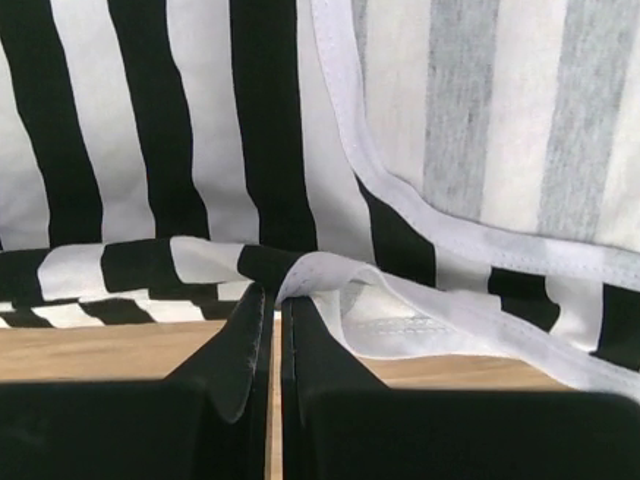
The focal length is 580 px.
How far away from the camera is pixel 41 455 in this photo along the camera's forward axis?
3.1 centimetres

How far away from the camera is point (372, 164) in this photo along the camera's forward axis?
0.623 feet

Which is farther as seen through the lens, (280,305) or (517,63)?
(517,63)

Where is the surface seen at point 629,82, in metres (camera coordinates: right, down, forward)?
(0.093, -0.047, 0.175)

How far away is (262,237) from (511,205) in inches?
3.33

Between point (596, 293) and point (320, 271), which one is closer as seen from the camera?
point (320, 271)

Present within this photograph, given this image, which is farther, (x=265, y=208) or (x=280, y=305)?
(x=265, y=208)

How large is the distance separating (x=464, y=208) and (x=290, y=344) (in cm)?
11.3

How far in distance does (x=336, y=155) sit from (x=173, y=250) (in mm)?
61

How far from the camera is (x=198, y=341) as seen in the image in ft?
0.736

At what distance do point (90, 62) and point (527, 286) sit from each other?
0.541ft

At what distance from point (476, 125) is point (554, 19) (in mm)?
37

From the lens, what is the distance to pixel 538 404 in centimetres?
3.5

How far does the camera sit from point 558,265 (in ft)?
0.664

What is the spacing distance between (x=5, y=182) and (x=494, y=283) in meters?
0.176

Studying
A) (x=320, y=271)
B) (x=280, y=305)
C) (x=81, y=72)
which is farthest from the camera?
(x=81, y=72)

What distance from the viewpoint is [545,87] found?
0.176 meters

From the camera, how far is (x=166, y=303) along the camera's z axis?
191mm

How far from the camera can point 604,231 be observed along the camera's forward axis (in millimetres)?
198

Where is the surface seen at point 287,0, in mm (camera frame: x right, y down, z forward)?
(-10, -71, 167)

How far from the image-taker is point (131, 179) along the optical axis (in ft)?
0.640

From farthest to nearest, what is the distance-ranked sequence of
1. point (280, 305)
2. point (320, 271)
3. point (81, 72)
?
point (81, 72), point (320, 271), point (280, 305)

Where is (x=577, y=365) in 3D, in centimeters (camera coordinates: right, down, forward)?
(9.0, 4.4, 20.5)
